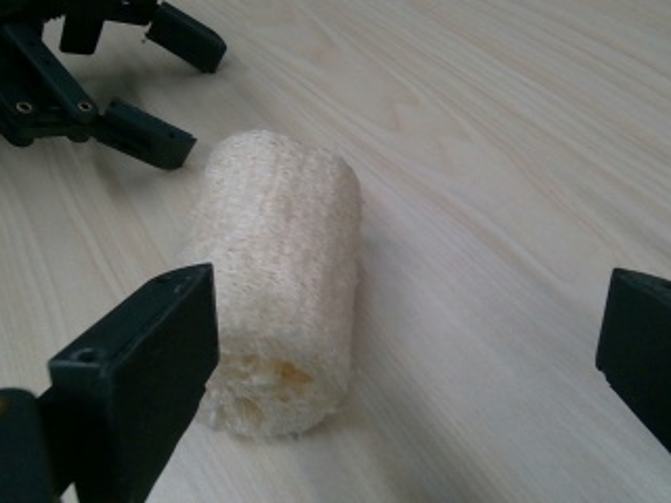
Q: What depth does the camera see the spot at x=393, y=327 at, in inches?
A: 6.8 in
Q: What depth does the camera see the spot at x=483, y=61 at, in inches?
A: 10.1 in
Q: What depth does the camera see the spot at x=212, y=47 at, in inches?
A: 10.7 in
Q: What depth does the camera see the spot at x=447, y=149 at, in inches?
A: 8.7 in
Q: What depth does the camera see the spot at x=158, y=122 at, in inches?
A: 8.5 in
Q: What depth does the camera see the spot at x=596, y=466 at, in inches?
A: 5.4 in
